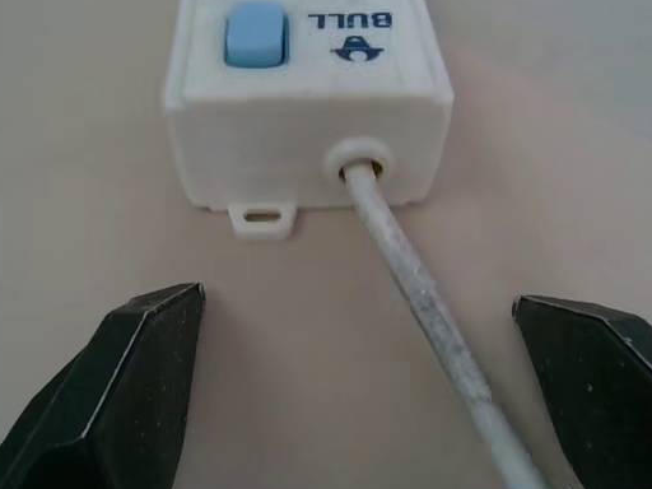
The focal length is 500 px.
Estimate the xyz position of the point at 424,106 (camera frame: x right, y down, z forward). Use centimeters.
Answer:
(1.9, -2.6, 9.6)

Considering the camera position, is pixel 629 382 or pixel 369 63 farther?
pixel 369 63

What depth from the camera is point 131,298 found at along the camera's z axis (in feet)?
0.32

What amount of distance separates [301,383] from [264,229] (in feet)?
0.11

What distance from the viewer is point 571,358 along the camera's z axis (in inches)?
3.13

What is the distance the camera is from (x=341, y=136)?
0.10 m

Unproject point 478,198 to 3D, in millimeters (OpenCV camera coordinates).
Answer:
(36, -11, 120)

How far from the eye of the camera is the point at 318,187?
0.11m

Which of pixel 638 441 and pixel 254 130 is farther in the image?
pixel 254 130

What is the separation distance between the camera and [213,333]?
0.10 meters

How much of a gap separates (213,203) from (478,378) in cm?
6.5

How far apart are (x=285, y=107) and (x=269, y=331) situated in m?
0.04

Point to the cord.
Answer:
(432, 310)

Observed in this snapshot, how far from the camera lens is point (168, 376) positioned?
0.253 ft

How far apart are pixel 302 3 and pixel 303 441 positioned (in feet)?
0.29

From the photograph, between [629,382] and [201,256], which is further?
[201,256]

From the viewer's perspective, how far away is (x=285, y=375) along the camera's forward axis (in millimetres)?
95

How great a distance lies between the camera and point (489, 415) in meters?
0.09
